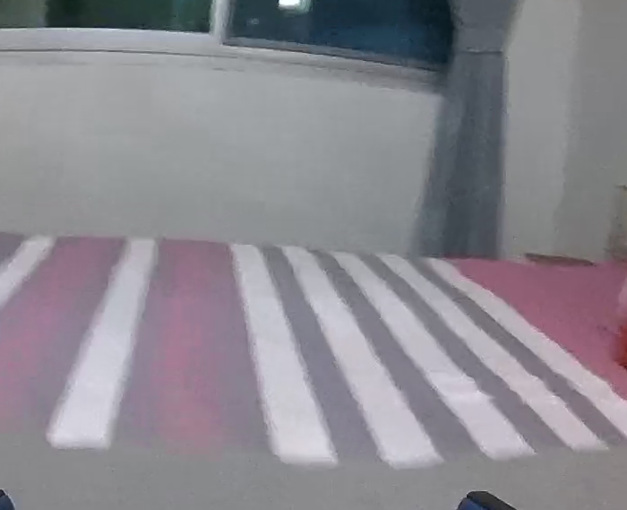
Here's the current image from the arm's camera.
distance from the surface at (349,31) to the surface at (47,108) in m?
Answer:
1.0m
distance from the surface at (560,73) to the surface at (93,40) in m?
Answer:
1.5m
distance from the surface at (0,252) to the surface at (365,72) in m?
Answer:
1.3m
